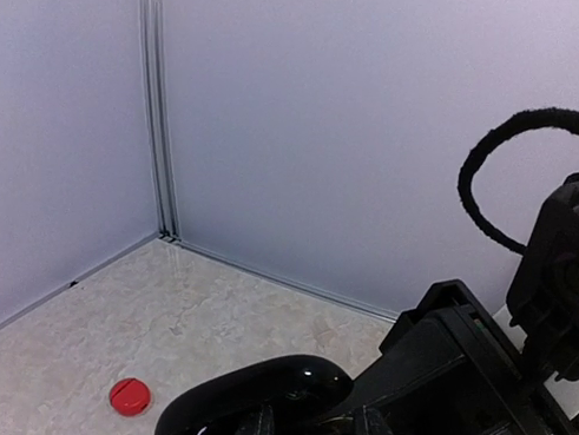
> How much farther than the spot at <465, 83> is the spot at <287, 196> from the camera? [centimetres]
about 21.4 cm
> Please determine whether the charging case seen at <270, 403> is closer to the camera than the spot at <309, 32>.
yes
> How far back from the lens is the spot at <264, 241>? [centimetres]
about 76.0 cm
> Work out how far the spot at <553, 157> is from the camera's viewpoint. [centimetres]
about 45.1 cm
> How far is the spot at <252, 229> from me, looking through this camera? [centimetres]
about 76.5 cm
